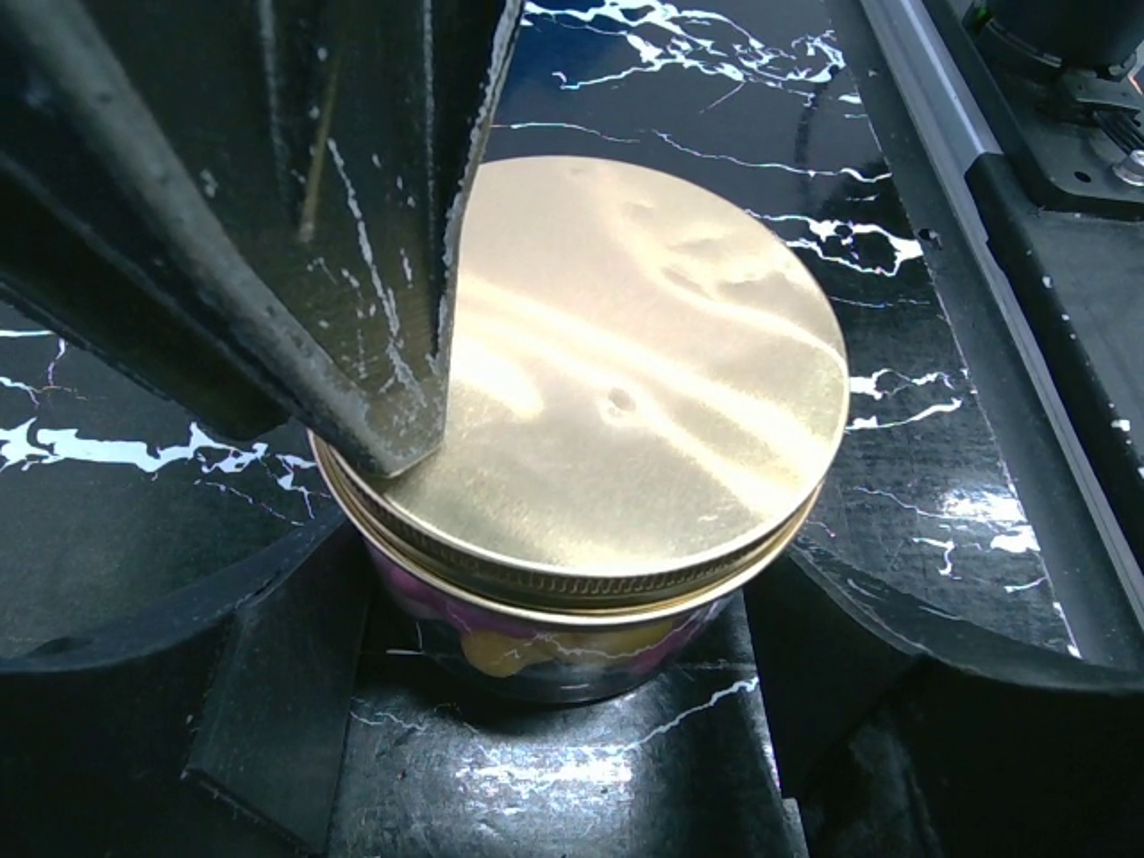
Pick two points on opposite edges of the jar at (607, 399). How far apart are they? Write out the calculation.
Real size ~ 10.1 cm
Endpoints: (443, 663), (730, 204)
Size in the image = sqrt((730 - 443)**2 + (663 - 204)**2) = 541 px
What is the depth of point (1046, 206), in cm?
25.2
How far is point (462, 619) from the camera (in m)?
0.10
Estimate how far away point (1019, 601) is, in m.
0.17
